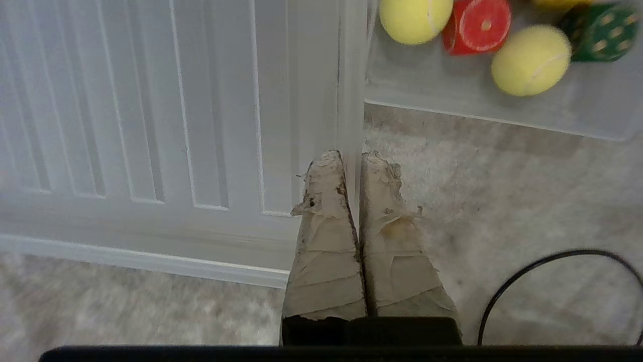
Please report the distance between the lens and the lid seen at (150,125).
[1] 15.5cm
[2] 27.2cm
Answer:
2
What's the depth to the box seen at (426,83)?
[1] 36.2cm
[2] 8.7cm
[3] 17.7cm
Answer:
1
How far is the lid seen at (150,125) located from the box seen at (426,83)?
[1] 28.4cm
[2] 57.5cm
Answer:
1
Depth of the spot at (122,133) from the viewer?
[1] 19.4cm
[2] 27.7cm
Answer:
2
